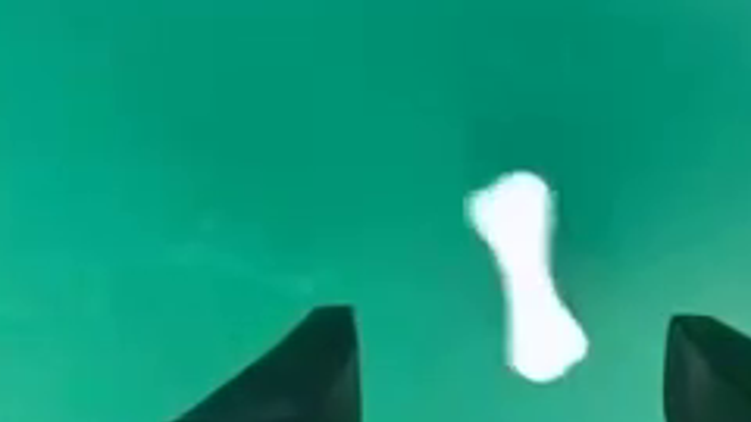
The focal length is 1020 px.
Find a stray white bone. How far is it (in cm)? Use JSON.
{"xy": [524, 276], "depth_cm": 12.5}
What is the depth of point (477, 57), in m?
0.118
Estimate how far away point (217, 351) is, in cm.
12.7
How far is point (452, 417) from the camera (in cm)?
12.9
